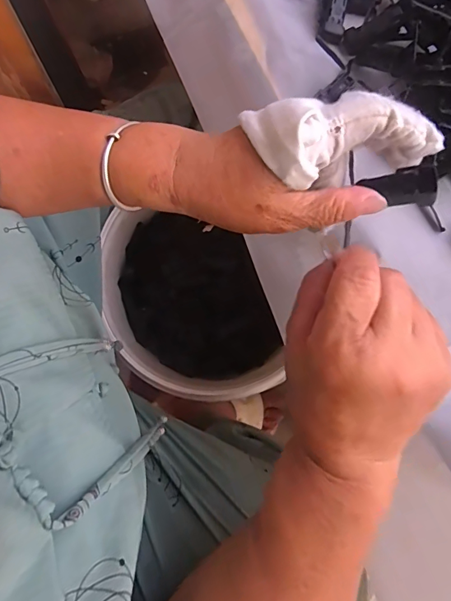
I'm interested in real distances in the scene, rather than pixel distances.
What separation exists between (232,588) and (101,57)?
2.893 feet

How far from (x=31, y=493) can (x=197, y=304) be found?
1.259ft

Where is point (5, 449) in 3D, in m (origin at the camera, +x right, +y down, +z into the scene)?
(-0.099, 0.060, 0.203)

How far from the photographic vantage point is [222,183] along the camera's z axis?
21.7 cm

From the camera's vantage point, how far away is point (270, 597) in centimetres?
26.2

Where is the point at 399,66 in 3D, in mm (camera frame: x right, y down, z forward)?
(135, -186, 297)

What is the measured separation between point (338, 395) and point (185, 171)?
13.9cm

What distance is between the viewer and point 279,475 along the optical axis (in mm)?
261

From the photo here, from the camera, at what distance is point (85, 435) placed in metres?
0.251

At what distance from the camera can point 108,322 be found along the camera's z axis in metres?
0.498

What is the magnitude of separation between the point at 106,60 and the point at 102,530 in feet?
2.797

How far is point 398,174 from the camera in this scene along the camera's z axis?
0.765 ft

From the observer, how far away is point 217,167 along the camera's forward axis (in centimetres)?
21.5

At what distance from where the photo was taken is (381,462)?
0.243 meters

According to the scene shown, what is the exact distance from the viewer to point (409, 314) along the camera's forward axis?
8.35 inches

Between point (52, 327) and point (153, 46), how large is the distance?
2.887ft

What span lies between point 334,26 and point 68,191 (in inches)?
10.51

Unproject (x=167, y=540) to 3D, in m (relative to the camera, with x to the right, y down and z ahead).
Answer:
(-0.047, 0.170, 0.367)
